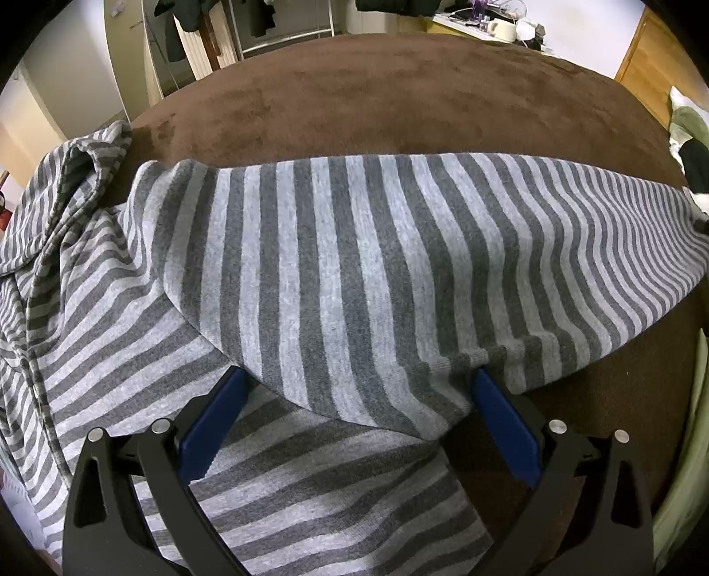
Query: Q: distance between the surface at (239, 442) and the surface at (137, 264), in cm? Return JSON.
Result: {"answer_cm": 11.8}
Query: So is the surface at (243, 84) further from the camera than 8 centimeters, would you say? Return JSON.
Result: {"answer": true}
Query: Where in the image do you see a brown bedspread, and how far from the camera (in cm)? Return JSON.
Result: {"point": [399, 102], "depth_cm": 18.0}
